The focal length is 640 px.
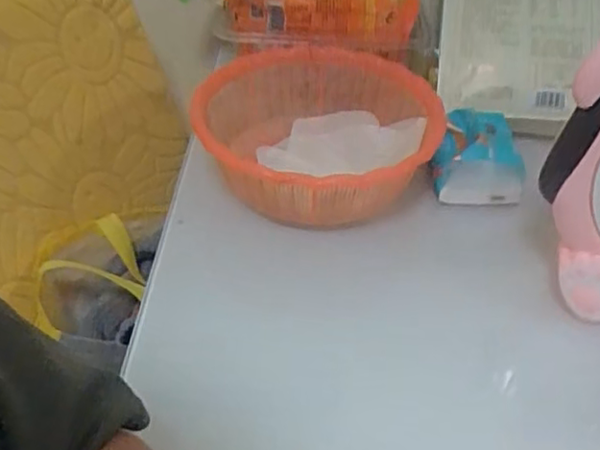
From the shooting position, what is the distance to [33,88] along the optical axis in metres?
0.718

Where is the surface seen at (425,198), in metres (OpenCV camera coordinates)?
(0.132, -0.028, 0.666)

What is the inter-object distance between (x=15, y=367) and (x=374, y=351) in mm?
461

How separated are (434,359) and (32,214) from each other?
18.66 inches

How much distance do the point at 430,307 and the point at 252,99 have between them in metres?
0.314

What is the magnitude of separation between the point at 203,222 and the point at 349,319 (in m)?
0.189

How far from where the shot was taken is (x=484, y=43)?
0.714 m

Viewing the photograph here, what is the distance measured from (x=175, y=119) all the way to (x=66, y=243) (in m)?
0.219

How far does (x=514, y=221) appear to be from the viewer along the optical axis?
2.138 ft

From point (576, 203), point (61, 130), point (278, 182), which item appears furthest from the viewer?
point (61, 130)

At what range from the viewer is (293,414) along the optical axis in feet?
2.310

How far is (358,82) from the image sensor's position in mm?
752

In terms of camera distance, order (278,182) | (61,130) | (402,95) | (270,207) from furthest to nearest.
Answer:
(61,130) > (402,95) > (270,207) > (278,182)

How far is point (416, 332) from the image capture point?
27.00 inches

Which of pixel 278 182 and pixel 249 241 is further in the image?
pixel 249 241

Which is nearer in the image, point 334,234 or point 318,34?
point 334,234

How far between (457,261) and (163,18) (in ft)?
1.771

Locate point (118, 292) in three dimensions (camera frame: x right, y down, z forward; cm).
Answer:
(-21.8, 8.1, 78.9)

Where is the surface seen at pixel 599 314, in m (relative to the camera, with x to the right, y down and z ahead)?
(0.255, 0.076, 0.535)

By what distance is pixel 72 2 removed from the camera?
74.2 cm

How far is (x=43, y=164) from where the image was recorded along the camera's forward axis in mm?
747

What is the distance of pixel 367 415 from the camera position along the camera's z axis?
705mm
